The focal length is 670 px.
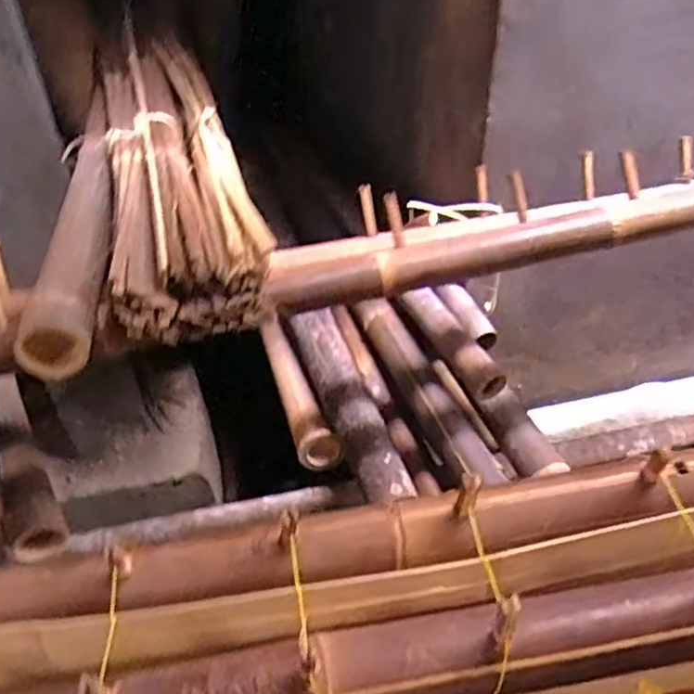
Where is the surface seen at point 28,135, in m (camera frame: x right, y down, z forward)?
(-0.587, -0.389, 1.281)

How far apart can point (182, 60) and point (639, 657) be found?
1299mm

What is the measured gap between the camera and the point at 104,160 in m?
1.027

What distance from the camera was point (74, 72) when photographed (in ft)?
4.657

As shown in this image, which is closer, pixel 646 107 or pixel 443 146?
pixel 646 107

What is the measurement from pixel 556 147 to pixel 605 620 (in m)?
0.936

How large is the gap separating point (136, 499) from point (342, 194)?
0.931 meters

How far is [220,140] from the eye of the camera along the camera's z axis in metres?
1.067

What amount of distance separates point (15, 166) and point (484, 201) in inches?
33.92

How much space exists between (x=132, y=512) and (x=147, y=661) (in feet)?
4.126

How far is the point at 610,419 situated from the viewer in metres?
1.581

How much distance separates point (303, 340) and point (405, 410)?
0.796ft

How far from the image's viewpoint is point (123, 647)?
1.794ft

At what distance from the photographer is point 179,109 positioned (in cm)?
126.2

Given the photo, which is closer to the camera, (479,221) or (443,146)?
(479,221)

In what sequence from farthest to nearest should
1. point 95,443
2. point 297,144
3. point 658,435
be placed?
point 95,443, point 297,144, point 658,435

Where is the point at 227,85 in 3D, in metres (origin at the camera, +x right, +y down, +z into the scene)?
(-0.254, -0.561, 1.469)

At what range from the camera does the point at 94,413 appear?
1823 millimetres

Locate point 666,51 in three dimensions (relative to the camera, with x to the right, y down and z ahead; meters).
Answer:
(0.572, -0.529, 1.183)

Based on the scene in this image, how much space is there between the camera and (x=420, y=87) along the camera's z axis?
1294mm

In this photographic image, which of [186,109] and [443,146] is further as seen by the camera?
[443,146]

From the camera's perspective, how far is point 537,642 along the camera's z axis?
515mm

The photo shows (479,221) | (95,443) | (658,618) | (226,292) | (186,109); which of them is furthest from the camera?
(95,443)
